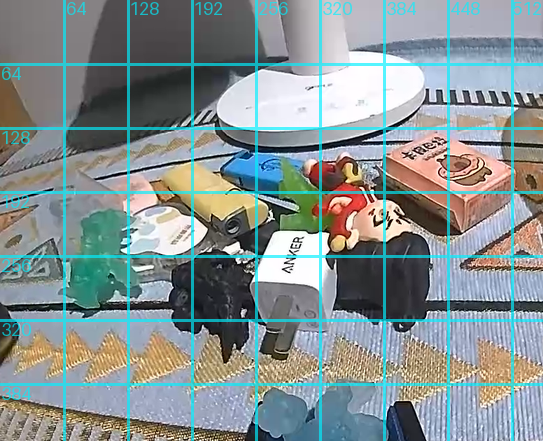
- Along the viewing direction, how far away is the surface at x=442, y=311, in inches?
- Approx. 6.0 inches
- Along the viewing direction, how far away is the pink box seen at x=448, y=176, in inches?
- Approx. 7.4 inches
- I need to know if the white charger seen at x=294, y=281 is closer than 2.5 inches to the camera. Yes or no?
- No
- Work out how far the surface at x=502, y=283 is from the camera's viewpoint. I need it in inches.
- Approx. 6.1 inches
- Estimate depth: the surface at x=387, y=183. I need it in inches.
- Approx. 8.5 inches
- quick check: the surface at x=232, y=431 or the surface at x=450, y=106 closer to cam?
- The surface at x=232, y=431
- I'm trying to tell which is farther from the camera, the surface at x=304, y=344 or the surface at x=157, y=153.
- The surface at x=157, y=153
